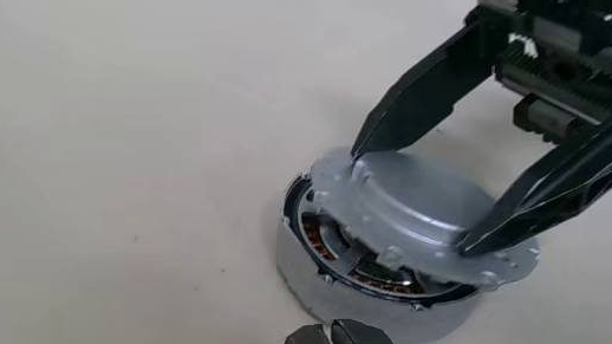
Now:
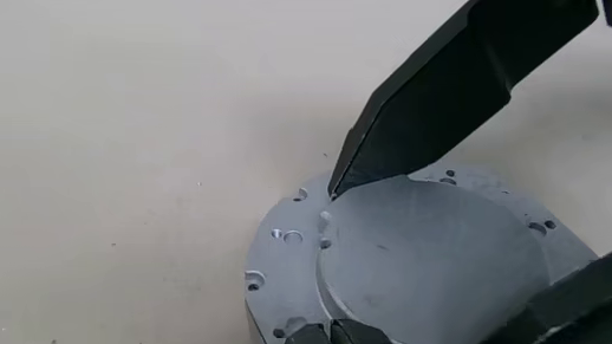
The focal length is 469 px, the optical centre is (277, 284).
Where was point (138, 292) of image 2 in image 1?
[189, 203]
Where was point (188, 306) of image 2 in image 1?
[223, 216]
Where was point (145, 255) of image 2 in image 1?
[195, 182]
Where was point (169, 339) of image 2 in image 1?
[209, 232]
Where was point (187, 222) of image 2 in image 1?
[227, 167]
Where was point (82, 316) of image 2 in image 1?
[149, 210]
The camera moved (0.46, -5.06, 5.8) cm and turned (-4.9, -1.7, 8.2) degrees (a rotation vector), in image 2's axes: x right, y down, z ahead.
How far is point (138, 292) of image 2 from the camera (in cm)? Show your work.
In image 1: (189, 203)
Lens distortion: small
Corrected for the turn = (189, 203) rotated by (4.9, 1.7, -8.2) degrees = (188, 174)
Disparity in y = 174 − 292 = -118 px
Pixels from centre = 174 − 284 = -110 px
Depth = (focal length × move down − pixels from centre × move ahead) / disparity = (469 × (-5.06) − (-110) × 5.8) / (-118) = (-2373.14 − (-638)) / (-118) = -1735.14 / (-118) = 14.7 cm
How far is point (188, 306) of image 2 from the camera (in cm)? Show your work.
In image 1: (223, 216)
Lens distortion: small
Corrected for the turn = (223, 216) rotated by (4.9, 1.7, -8.2) degrees = (224, 182)
Disparity in y = 182 − 306 = -124 px
Pixels from centre = 182 − 284 = -102 px
Depth = (focal length × move down − pixels from centre × move ahead) / disparity = (469 × (-5.06) − (-102) × 5.8) / (-124) = (-2373.14 − (-591.6)) / (-124) = -1781.54 / (-124) = 14.4 cm
